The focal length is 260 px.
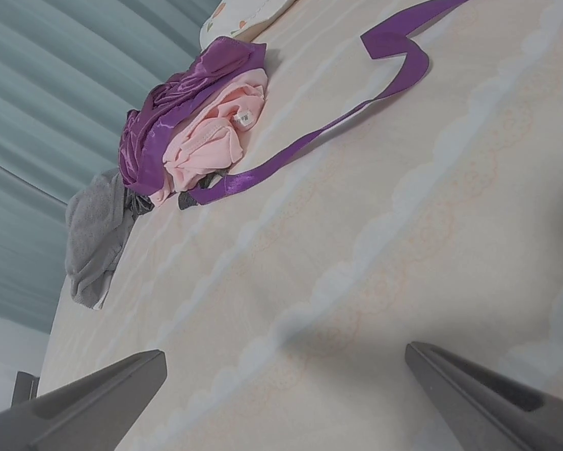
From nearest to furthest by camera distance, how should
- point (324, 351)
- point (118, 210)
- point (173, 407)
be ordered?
point (324, 351) → point (173, 407) → point (118, 210)

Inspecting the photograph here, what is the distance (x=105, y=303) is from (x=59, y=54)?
1.410 metres

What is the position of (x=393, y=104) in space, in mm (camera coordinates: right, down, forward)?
(67, -72, 142)

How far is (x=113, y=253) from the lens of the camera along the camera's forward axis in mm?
433

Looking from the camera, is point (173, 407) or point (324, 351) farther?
point (173, 407)

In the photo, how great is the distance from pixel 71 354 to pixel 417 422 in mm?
683

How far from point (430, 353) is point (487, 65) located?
14.3 centimetres

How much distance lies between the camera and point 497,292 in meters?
0.072

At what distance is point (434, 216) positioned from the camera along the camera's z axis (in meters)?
0.100

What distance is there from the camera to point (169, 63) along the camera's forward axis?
119.8cm

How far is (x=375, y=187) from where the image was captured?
12.7 cm

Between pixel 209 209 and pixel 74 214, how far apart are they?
15.02 inches

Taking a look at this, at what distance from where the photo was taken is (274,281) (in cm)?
14.6

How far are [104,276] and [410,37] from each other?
0.538 meters

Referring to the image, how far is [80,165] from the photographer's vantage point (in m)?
1.312

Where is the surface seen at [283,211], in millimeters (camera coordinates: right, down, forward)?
(1, -9, 169)

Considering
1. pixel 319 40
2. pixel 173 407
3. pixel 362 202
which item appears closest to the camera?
pixel 362 202

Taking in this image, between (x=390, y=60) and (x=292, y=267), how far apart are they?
15.3 cm

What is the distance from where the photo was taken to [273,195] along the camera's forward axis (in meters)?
0.184

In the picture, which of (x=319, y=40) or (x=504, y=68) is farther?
(x=319, y=40)

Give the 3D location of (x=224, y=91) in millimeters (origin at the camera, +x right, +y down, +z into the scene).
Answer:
(-60, -141, 258)

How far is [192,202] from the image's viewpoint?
0.277 m

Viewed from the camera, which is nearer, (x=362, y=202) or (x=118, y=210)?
(x=362, y=202)
